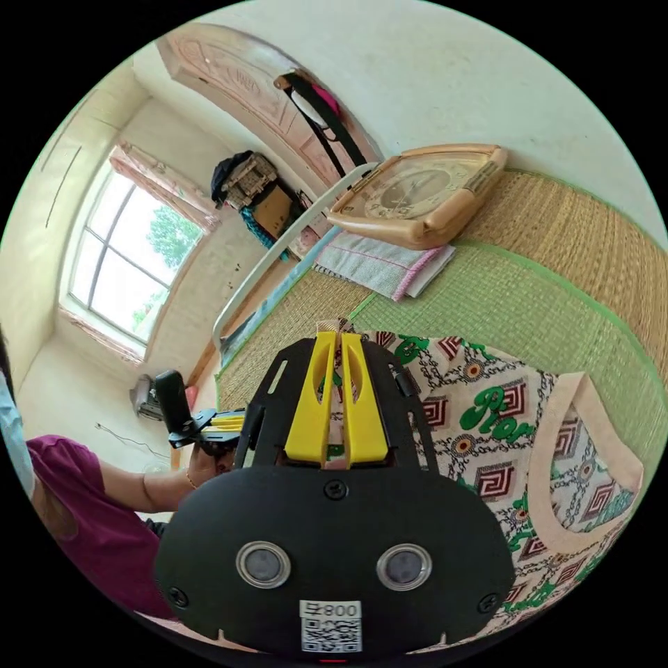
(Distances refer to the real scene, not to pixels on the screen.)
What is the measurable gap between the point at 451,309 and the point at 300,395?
268 millimetres

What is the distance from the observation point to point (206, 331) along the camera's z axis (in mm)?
2933

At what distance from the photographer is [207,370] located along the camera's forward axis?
10.193 ft

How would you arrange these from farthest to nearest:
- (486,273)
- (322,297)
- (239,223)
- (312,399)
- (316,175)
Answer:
(239,223), (316,175), (322,297), (486,273), (312,399)

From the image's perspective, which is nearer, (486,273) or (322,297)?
(486,273)

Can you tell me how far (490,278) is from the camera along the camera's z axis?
0.751ft

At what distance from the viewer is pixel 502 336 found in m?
0.194

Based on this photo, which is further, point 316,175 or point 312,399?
point 316,175

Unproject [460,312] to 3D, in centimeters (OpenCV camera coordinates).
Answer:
(18.0, -3.9, 24.6)

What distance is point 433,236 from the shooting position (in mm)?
272

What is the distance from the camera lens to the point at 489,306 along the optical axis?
0.718 ft

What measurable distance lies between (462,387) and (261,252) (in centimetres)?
292.5

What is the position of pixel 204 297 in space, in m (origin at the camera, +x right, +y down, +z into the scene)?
(-2.039, -0.645, 2.608)

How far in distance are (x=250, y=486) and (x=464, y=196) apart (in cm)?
41.9

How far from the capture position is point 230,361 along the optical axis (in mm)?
667

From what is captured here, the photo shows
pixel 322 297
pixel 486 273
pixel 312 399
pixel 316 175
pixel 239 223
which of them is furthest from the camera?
pixel 239 223

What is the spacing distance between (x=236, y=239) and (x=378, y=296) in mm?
2744

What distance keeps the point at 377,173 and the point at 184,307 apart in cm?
328.5

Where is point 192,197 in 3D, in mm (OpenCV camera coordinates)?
(-1792, -1767, 1650)

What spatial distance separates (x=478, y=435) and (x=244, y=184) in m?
2.125

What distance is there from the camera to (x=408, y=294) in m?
0.311

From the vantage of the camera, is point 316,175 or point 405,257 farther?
point 316,175

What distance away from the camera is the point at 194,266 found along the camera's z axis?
227.1 cm
